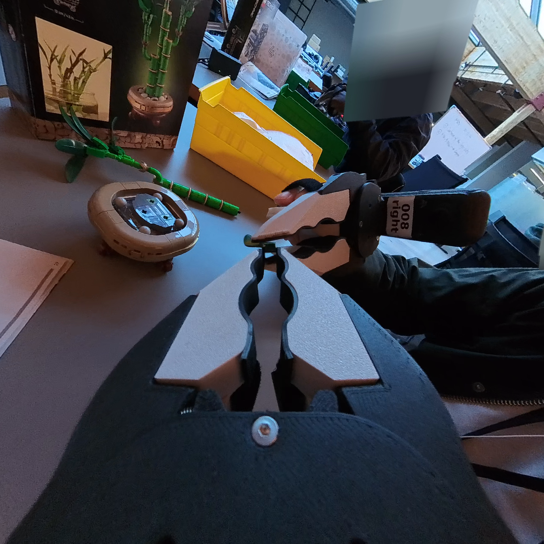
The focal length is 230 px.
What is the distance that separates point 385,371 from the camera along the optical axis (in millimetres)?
66

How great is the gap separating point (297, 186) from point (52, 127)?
0.310m

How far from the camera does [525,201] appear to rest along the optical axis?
4372 millimetres

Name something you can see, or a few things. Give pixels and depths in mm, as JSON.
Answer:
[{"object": "green nub", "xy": [250, 240], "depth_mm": 156}, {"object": "black lego box", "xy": [103, 59], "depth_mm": 260}, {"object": "green bamboo stalk", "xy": [191, 194], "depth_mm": 352}, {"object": "yellow bin", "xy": [250, 153], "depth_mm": 442}, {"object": "green bin", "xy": [308, 123], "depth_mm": 744}, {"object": "booklet", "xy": [23, 294], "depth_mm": 184}]

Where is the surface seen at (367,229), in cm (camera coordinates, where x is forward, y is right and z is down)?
(22.4, 9.4, -4.2)

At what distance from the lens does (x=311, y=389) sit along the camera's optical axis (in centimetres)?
6.9

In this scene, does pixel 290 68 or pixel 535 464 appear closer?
pixel 535 464

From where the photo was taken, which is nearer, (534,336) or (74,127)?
(74,127)

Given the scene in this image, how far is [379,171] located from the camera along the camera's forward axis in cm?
92.9

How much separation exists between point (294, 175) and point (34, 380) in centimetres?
45.9

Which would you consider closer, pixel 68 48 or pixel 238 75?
pixel 68 48

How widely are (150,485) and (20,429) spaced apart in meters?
0.182

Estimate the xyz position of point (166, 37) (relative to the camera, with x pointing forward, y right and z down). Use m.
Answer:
(0.285, -0.132, -0.292)

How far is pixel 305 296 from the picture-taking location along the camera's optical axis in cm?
9.4

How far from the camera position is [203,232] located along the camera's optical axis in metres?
0.337

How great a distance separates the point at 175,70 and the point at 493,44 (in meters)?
6.631

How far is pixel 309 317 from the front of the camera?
0.276 feet

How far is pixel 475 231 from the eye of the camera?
0.175 meters
